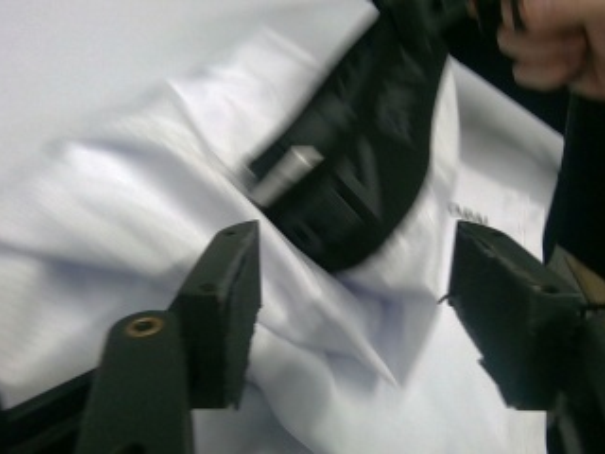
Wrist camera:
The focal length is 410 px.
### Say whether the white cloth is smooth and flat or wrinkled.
wrinkled

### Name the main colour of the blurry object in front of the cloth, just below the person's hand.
black

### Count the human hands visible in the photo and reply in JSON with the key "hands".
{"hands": 1}

### The spot at (524, 69) to the white cloth located at (91, 207), how far? Answer in cm. Just the number.
25.6

### Which one is less deep in the scene, the spot at (108, 216) or the spot at (556, 106)?
spot at (108, 216)

### Please report the distance between the lens and the spot at (229, 392). Answer in cm. Just the number.
7.1

### Estimate the camera's range to the white cloth located at (91, 207). Answer in cm. Just the number.
11.6

